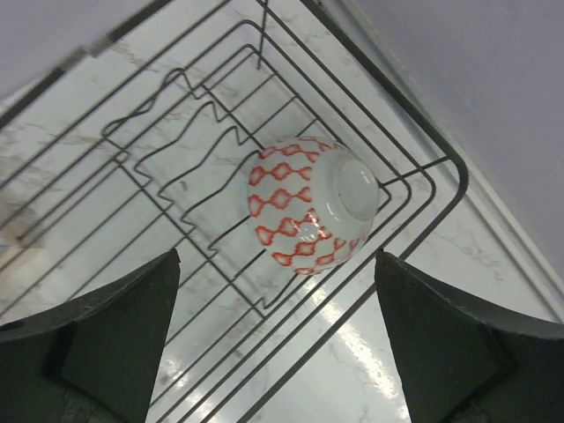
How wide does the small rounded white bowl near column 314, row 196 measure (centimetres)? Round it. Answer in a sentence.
To fit around the small rounded white bowl near column 314, row 196, the fingers should spread 10 centimetres.
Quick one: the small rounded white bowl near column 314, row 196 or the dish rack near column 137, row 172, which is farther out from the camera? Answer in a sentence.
Between the dish rack near column 137, row 172 and the small rounded white bowl near column 314, row 196, the one lying at greater depth is the dish rack.
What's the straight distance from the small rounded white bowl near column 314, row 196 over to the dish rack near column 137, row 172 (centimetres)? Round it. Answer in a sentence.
From the small rounded white bowl near column 314, row 196 to the dish rack near column 137, row 172 it is 20 centimetres.
